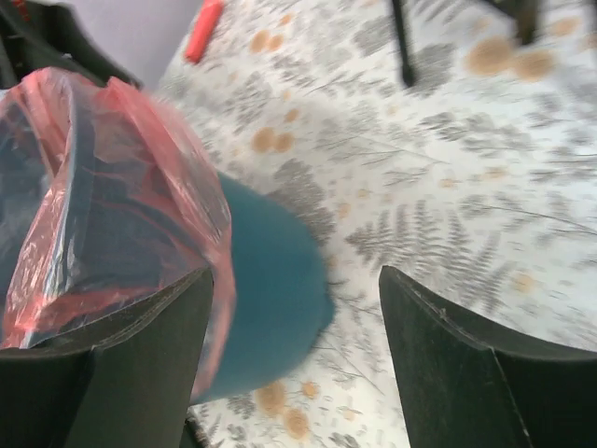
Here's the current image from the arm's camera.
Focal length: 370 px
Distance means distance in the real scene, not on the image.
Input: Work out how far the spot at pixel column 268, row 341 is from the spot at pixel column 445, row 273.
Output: It's about 6 inches.
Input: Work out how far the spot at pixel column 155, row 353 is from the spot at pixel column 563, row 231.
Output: It's about 12 inches.
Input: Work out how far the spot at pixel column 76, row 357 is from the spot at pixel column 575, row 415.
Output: It's about 3 inches.
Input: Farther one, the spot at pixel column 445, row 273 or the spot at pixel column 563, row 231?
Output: It's the spot at pixel column 445, row 273.
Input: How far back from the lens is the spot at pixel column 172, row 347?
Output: Maybe 4 inches.
